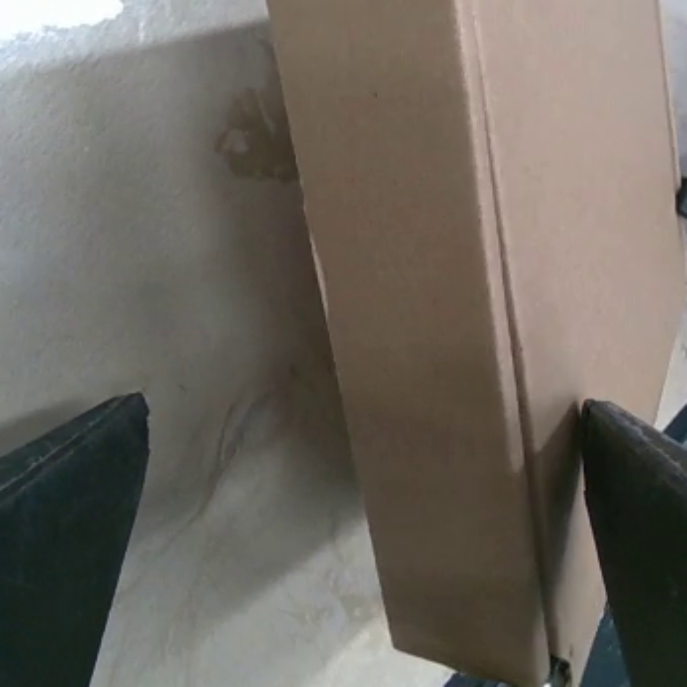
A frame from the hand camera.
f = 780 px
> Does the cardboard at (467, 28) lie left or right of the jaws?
right
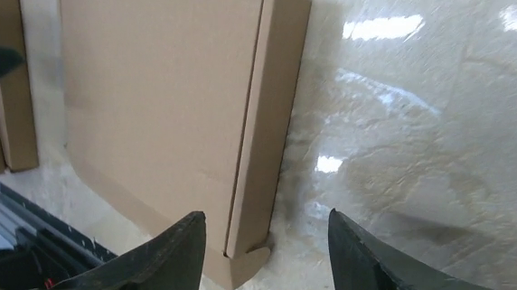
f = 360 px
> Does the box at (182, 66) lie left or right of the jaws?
left
